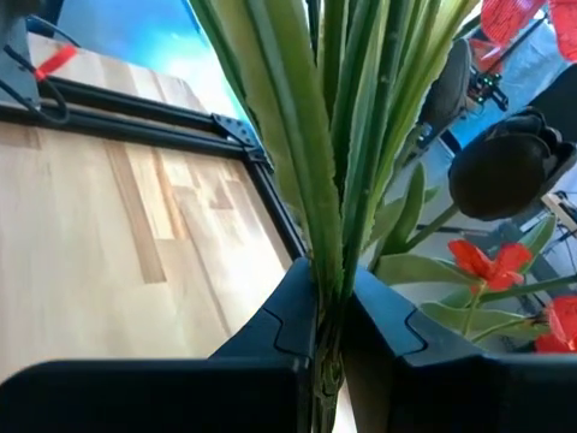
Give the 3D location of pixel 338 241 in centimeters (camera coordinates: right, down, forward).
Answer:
(1.1, 0.5, 8.6)

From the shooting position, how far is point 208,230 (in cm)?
47.3

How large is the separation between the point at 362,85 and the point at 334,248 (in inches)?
1.37

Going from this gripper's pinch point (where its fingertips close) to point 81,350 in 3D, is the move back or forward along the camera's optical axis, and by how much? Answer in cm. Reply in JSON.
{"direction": "forward", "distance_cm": 19.8}

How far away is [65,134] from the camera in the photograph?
0.44 meters

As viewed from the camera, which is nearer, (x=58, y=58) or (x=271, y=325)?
(x=271, y=325)

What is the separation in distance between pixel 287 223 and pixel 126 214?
0.22 m

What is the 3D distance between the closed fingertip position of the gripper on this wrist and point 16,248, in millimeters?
326

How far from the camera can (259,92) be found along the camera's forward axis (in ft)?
0.24

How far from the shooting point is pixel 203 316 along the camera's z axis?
1.282 feet

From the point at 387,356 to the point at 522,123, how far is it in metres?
0.11

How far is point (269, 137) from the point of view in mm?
78

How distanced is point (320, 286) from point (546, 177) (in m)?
0.09

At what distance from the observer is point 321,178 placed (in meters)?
0.08

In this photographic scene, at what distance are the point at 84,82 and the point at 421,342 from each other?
0.57 meters

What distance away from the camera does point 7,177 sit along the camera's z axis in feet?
1.20

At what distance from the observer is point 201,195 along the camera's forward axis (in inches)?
19.92

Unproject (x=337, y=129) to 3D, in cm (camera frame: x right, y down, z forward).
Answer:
(1.0, -1.8, 8.2)

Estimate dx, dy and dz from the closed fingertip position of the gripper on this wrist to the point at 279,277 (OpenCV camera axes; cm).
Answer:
(-2.4, 5.8, 38.3)

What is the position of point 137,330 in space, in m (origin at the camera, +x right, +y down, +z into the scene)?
(-0.132, 0.099, 0.343)

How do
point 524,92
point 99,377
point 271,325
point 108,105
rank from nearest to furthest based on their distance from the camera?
point 99,377, point 271,325, point 108,105, point 524,92

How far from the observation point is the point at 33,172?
1.263 ft

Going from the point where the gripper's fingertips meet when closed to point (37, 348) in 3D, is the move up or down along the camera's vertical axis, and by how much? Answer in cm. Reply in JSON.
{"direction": "down", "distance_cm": 8.0}

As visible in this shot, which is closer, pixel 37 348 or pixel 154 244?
pixel 37 348

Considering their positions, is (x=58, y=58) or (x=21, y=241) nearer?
(x=21, y=241)

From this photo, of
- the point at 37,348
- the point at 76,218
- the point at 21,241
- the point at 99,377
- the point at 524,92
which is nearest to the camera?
the point at 99,377

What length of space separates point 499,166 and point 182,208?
39.3 centimetres
